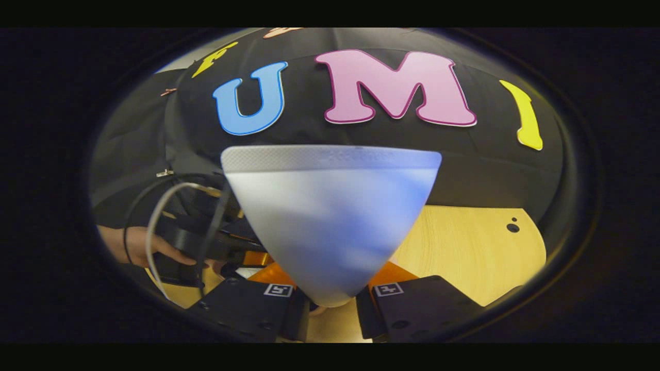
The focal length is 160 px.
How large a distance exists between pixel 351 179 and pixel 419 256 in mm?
319

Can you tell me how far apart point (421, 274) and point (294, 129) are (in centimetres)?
52.7

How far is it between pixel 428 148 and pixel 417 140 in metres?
0.037

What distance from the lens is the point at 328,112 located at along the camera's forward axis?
1.137 ft

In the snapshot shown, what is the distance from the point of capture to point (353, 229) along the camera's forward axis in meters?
0.048

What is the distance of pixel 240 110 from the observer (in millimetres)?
363

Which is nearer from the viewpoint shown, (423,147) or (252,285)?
(252,285)

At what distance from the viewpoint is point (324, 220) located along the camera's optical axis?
0.046 m

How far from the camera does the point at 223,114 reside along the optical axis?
34.7 centimetres

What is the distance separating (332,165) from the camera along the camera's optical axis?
0.126 feet

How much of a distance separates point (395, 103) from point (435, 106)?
0.349ft

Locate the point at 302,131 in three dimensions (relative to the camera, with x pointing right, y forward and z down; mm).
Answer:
(-81, 416, -222)

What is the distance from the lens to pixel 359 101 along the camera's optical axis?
29.9 centimetres

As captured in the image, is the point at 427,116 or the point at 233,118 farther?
the point at 233,118

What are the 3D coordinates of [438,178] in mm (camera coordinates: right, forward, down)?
(303, 352, -63)

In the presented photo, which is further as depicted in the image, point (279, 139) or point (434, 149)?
point (279, 139)

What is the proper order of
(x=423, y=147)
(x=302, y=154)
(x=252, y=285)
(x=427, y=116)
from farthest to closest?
(x=423, y=147), (x=427, y=116), (x=252, y=285), (x=302, y=154)

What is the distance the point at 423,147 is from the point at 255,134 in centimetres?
51.7

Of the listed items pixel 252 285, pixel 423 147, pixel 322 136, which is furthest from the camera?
pixel 322 136

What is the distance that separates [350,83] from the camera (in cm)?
27.1

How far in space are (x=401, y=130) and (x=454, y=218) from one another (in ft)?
1.031

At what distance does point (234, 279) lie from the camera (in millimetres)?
67

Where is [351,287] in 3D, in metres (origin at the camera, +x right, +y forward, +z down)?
(0.012, 0.070, 0.055)
